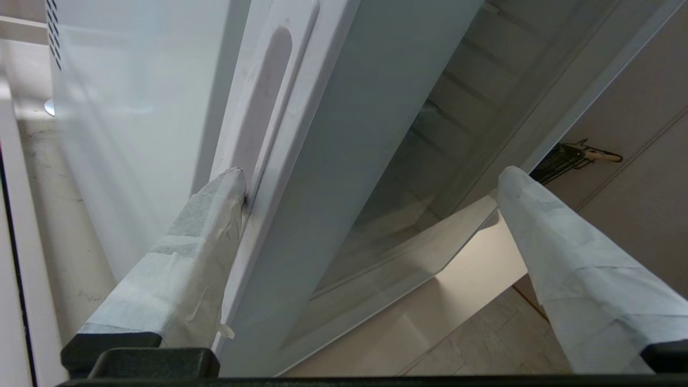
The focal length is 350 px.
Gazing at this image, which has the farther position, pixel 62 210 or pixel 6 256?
pixel 62 210

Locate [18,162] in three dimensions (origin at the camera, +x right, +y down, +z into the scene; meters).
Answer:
(-0.357, -0.038, 0.375)

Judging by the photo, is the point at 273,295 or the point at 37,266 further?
the point at 37,266

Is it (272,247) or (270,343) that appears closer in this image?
(272,247)

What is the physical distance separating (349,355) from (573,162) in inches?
65.37

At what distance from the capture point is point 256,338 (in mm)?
243

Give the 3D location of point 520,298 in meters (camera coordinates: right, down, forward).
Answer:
(1.079, 0.624, 2.155)

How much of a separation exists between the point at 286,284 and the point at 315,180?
8.3 centimetres

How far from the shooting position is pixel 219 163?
0.616ft

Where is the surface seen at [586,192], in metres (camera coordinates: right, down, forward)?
(1.156, -0.025, 1.669)

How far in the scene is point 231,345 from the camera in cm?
22.4

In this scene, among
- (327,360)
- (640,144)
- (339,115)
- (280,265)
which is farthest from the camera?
(640,144)

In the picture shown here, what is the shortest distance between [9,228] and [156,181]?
224 millimetres

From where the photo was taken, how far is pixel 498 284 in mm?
597

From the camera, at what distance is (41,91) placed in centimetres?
49.3

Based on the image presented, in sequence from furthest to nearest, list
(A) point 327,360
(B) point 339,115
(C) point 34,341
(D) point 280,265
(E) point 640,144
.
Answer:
(E) point 640,144
(A) point 327,360
(C) point 34,341
(D) point 280,265
(B) point 339,115

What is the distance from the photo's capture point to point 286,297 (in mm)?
237

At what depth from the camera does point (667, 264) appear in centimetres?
148.4

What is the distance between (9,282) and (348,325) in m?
0.30

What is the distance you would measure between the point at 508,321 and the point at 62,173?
2119 millimetres

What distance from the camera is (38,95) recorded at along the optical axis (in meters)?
0.49

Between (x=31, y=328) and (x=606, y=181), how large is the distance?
6.496 ft

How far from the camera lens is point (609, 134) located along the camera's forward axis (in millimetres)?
1573
